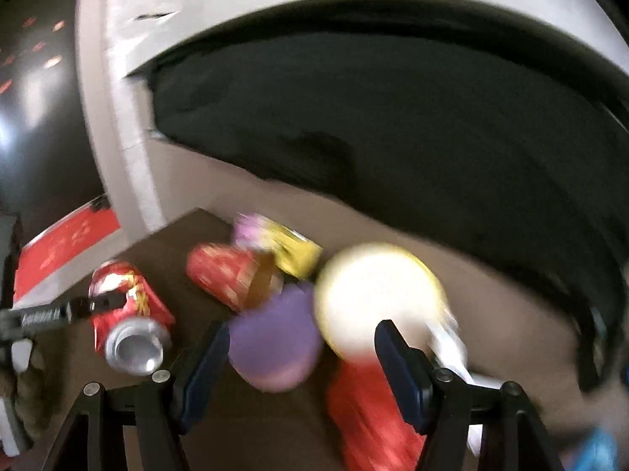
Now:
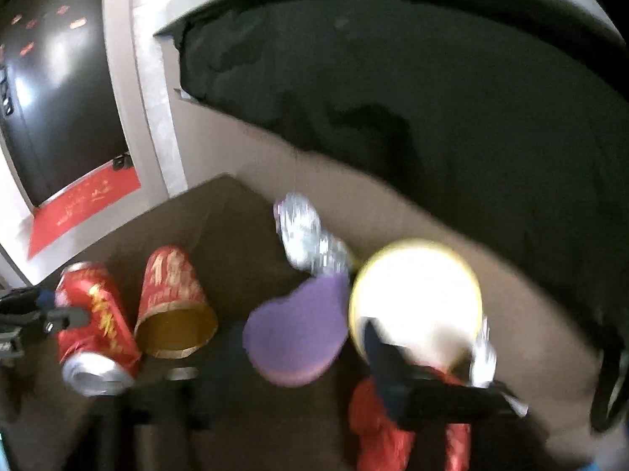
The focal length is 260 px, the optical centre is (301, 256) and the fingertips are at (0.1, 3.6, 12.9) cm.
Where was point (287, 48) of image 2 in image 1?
[242, 87]
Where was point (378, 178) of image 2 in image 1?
[331, 196]
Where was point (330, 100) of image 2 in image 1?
[280, 131]
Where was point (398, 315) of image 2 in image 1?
[369, 313]
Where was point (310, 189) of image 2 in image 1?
[275, 213]
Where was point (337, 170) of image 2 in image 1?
[296, 193]
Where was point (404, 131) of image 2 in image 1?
[348, 154]
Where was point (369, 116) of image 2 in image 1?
[317, 143]
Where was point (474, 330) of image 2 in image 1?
[435, 318]
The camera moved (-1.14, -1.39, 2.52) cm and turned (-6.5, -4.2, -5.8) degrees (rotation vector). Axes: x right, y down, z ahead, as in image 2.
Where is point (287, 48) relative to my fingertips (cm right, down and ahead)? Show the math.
Same point in image 1: (242, 87)
Lens distortion: too large to triangulate
Estimated depth ≈ 17.2 cm
Right of the camera ≈ -1.2 cm
Down from the camera ≈ -18.2 cm
Offset = (right, down, depth) − fingertips = (-1.2, -18.2, 17.2) − (0.1, 3.6, 12.9) = (-1.3, -21.8, 4.3) cm
If I closed now, would that point be between the fingertips? no
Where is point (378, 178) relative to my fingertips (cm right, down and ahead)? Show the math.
Same point in image 1: (331, 196)
Lens distortion: too large to triangulate
Estimated depth ≈ 20.5 cm
Right of the camera ≈ 6.4 cm
Down from the camera ≈ -6.5 cm
Offset = (right, down, depth) − fingertips = (6.4, -6.5, 20.5) − (0.1, 3.6, 12.9) = (6.3, -10.1, 7.6) cm
If I closed now, would that point be between the fingertips? no
